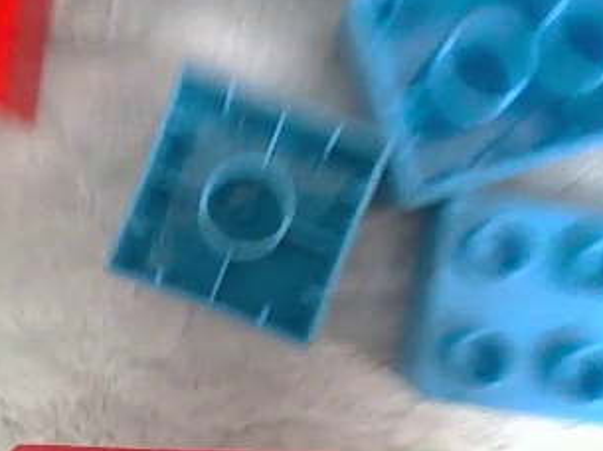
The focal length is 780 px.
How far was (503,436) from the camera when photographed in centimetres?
13.5

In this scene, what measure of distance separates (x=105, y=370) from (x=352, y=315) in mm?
44

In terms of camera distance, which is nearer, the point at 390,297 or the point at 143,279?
the point at 143,279

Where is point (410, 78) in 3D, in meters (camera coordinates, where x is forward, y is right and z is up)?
(0.117, 0.016, 0.021)

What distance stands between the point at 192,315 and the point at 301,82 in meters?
0.044

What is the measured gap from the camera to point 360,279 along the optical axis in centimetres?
13.5

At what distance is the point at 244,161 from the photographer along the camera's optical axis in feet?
0.369

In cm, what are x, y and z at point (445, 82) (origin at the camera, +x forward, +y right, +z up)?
(11.6, 2.1, 2.0)

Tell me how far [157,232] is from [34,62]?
0.039 metres

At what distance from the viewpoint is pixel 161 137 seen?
0.111 meters

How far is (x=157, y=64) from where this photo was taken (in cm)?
13.4

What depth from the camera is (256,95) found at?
113 millimetres

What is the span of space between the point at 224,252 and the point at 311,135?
2.1 cm

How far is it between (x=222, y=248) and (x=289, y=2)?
4.8 cm

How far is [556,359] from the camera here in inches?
4.59

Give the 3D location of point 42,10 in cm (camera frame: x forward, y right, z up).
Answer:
(12.9, -4.3, 3.5)

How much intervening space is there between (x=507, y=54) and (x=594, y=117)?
1.6 cm

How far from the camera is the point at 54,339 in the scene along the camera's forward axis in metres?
0.131

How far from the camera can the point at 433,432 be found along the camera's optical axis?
0.134 m
